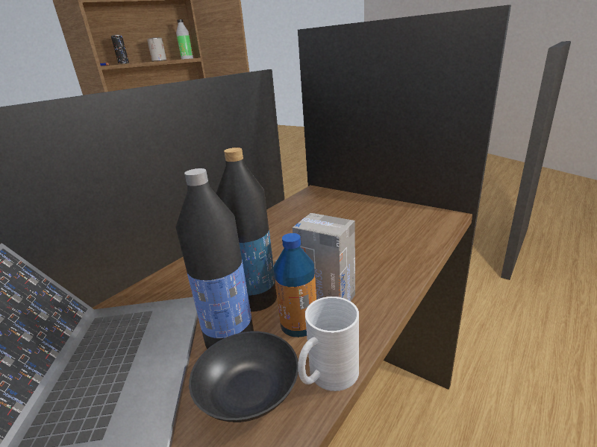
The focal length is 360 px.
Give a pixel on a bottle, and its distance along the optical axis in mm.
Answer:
(294, 285), 586 mm

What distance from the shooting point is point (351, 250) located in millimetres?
669

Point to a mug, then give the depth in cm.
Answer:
[331, 346], 49.3 cm

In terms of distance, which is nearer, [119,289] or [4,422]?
[4,422]

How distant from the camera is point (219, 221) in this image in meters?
0.517

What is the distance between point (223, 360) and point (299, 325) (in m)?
0.138

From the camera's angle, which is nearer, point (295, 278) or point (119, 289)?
point (295, 278)

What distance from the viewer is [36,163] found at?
29.45 inches

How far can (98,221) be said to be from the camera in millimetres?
877

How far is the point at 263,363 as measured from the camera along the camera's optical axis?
578mm

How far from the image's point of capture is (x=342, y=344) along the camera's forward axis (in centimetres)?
49.3

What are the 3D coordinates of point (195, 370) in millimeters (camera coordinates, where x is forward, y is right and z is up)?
(535, -152, -219)

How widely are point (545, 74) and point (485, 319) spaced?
41.95 inches

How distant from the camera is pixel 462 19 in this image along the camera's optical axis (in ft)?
2.792

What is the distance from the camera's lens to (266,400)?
520mm

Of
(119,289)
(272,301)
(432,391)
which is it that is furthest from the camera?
(432,391)

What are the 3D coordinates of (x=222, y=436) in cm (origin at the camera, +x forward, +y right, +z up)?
(48.0, -10.1, -28.5)

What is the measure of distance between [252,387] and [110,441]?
19.6 centimetres

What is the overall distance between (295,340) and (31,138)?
0.666 metres
